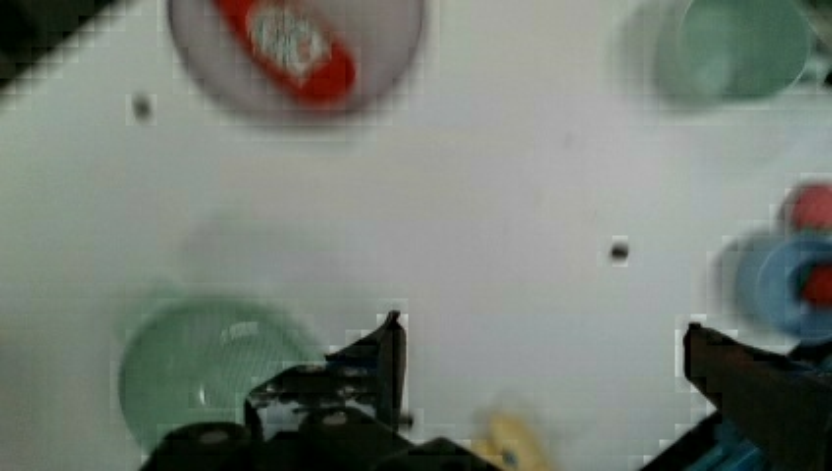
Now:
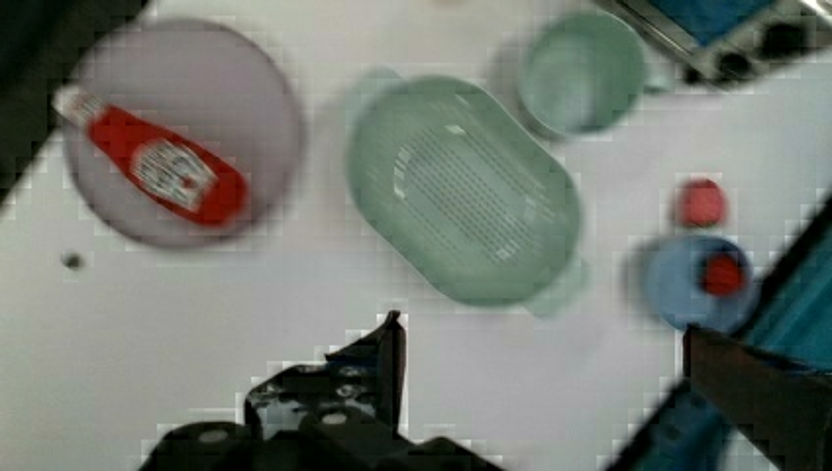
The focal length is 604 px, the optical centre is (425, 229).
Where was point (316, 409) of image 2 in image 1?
on the gripper
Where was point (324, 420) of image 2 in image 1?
on the gripper
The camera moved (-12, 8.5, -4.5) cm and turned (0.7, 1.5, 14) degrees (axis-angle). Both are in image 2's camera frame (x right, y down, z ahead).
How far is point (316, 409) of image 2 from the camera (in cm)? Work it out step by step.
In image 1: it moves with the camera, so can't triangulate
Estimated depth ~ 11.2 cm
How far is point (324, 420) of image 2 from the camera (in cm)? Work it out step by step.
In image 1: it moves with the camera, so can't triangulate
Estimated depth ~ 10.6 cm
